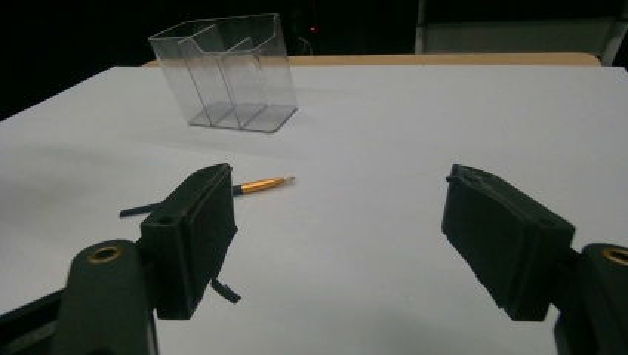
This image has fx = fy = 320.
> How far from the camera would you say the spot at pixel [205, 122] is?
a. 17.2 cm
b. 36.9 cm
b. 36.9 cm
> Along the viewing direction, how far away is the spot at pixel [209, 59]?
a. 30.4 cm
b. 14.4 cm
a. 30.4 cm
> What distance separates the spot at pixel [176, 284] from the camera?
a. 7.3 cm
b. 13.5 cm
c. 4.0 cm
a. 7.3 cm
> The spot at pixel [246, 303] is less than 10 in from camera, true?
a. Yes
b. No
a. Yes
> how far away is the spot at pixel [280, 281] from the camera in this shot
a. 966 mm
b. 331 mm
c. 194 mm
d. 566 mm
c. 194 mm
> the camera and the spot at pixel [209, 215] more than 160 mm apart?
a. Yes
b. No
b. No
